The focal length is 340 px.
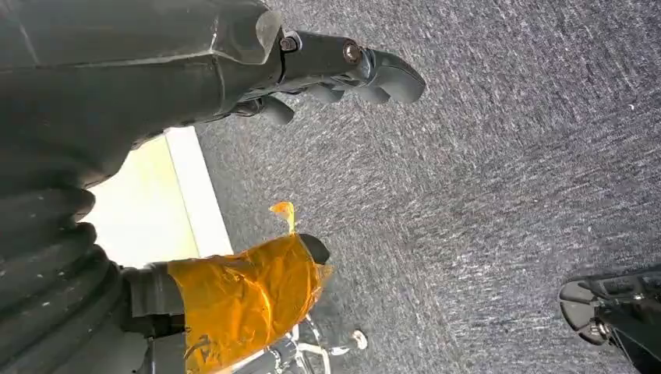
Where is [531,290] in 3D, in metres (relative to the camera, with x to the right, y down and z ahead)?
(0.294, 0.153, 0.500)

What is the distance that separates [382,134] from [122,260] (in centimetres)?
88.1

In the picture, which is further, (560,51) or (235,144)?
(235,144)

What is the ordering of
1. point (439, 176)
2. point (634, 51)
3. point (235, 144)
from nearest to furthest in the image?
point (634, 51) < point (439, 176) < point (235, 144)

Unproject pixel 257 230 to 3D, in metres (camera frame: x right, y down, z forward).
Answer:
(-0.238, 0.125, 1.008)

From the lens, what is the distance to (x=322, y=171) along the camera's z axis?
0.780 metres

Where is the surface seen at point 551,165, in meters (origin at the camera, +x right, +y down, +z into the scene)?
(0.298, -0.032, 0.459)

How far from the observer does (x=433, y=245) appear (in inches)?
23.87

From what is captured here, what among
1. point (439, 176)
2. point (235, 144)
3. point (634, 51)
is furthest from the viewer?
point (235, 144)

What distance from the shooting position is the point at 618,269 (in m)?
0.424

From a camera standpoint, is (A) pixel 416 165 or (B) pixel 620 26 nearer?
(B) pixel 620 26

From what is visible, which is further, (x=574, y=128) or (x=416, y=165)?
(x=416, y=165)

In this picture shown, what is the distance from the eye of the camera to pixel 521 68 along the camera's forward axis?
0.466 m

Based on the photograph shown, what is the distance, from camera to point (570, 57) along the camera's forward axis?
426 millimetres

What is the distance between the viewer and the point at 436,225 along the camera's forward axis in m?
0.596

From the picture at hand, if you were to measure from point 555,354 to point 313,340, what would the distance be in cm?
56.2

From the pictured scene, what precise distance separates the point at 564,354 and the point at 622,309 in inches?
5.51

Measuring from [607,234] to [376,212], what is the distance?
37.5 cm

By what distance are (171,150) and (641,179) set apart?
1.238m

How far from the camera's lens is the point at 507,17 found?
0.469m

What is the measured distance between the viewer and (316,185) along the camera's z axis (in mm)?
801

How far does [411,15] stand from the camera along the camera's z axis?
22.34 inches

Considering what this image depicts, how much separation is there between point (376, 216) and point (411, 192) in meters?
0.102
